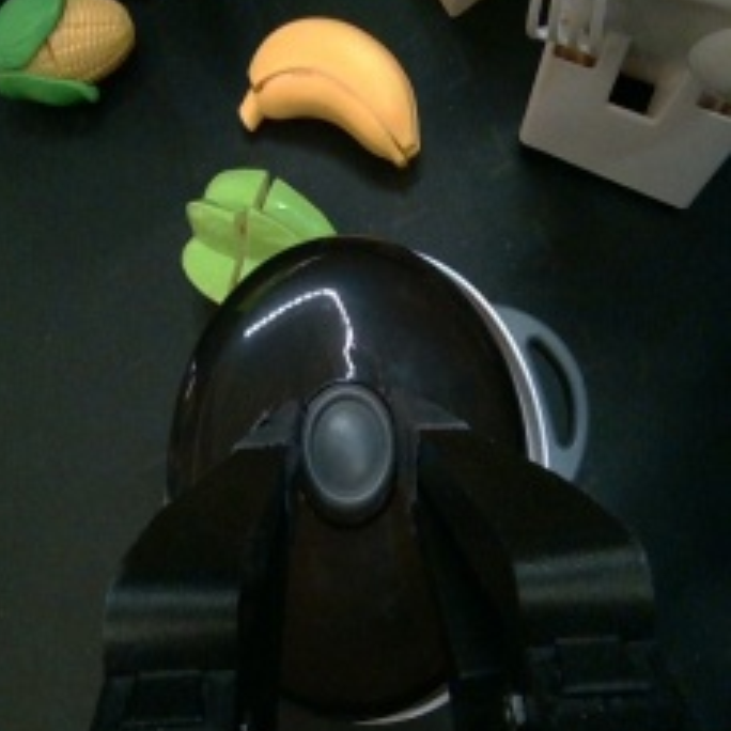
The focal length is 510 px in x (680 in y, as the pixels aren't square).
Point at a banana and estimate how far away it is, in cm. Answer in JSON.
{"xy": [338, 88], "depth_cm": 22.3}
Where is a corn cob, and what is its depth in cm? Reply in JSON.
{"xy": [59, 36], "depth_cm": 24.6}
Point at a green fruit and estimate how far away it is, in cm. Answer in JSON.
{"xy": [245, 222], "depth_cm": 20.2}
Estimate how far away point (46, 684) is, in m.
0.20
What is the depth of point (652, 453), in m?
0.19
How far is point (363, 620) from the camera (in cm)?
13.2
